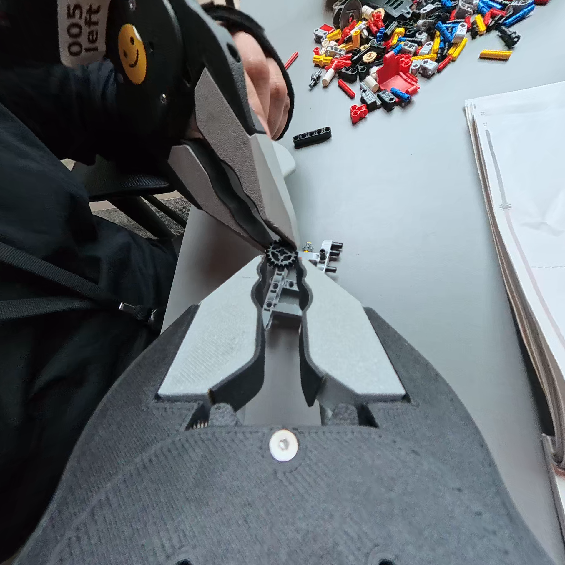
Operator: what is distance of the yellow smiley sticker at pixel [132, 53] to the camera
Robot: The camera is 13.6 cm from the yellow smiley sticker at pixel [132, 53].
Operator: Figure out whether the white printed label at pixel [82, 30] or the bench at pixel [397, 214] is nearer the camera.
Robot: That's the white printed label.
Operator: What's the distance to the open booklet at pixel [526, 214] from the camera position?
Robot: Depth: 16.1 cm.
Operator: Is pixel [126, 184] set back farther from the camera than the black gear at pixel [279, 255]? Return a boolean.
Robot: true
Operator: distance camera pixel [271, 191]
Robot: I'd estimate 13.3 cm.
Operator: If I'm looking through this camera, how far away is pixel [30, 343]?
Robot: It's roughly 18.0 cm from the lens.
